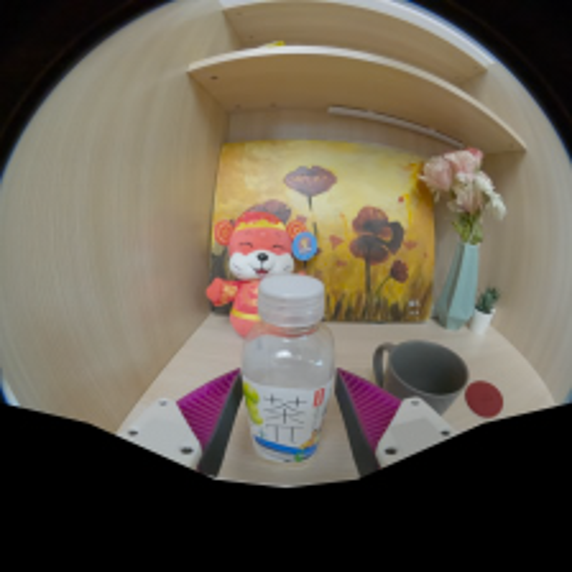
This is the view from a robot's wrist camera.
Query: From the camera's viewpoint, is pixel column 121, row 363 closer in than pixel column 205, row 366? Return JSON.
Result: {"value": true}
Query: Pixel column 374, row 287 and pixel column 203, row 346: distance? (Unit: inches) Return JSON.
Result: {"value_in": 14.0}
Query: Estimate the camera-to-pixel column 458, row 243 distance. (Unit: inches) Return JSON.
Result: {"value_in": 14.9}
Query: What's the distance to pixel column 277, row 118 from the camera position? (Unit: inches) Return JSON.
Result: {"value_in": 17.2}
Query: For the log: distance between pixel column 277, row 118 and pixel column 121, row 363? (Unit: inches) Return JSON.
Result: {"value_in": 23.0}
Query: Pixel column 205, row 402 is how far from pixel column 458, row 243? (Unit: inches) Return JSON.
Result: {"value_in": 20.9}
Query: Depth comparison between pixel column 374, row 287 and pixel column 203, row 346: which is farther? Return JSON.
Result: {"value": "pixel column 374, row 287"}
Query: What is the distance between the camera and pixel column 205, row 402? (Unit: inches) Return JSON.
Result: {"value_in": 4.2}
